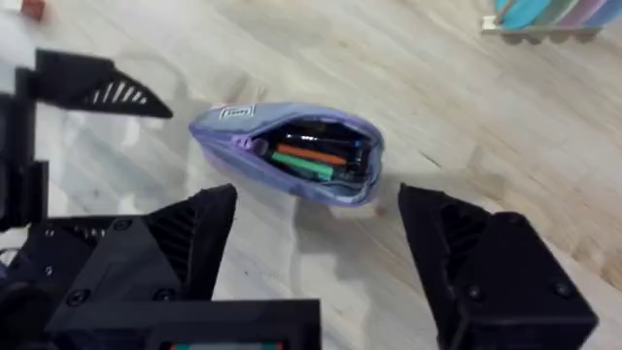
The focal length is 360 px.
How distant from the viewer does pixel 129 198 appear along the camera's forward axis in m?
0.466

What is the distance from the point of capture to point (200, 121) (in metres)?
0.387

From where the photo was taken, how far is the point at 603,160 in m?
0.392

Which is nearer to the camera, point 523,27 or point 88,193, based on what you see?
point 523,27

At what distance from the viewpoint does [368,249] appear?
42.2cm

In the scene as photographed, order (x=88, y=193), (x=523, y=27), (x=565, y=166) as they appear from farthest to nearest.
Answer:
(x=88, y=193), (x=565, y=166), (x=523, y=27)

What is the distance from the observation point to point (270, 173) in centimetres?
34.5

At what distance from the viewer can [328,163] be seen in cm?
40.0

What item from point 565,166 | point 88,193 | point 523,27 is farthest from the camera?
point 88,193

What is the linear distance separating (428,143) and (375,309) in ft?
0.673

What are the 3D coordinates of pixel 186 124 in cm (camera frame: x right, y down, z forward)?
(-16.7, -5.8, 46.1)

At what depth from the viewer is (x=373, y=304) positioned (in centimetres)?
41.8

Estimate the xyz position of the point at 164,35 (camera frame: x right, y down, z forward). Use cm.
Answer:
(-20.0, -17.8, 47.1)

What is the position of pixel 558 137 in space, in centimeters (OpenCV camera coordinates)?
(27.4, -3.6, 40.0)

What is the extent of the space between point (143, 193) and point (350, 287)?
290 millimetres

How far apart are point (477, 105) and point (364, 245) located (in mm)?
210

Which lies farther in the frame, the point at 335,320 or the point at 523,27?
the point at 335,320

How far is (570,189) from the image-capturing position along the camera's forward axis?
395 mm

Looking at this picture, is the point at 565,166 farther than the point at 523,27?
Yes

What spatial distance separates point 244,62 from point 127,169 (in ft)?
0.684

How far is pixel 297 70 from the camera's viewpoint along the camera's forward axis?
0.445m

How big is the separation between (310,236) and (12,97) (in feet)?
1.004

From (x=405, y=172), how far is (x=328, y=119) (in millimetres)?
140
